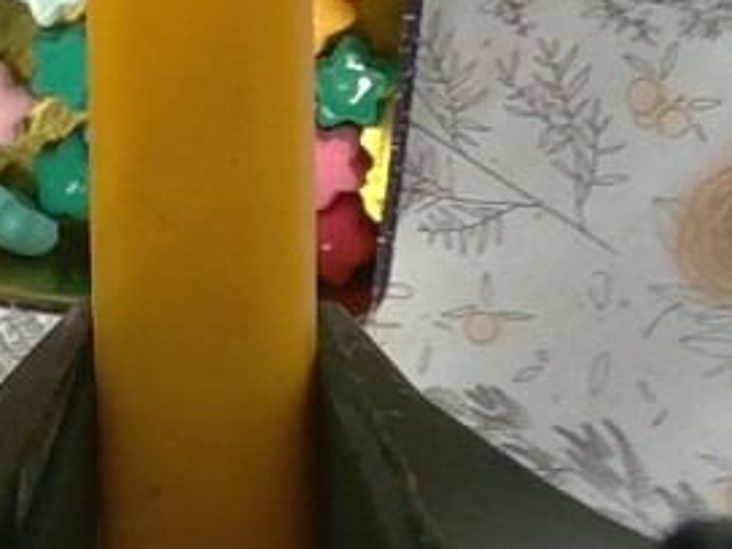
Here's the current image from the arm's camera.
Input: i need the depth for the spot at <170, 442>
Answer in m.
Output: 0.113 metres.
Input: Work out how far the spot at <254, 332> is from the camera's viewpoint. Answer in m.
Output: 0.112 metres.
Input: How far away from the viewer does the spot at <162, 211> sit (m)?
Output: 0.110 metres.
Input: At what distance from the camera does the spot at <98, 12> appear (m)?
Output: 0.110 metres.
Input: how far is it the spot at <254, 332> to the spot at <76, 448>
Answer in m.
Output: 0.021 metres.
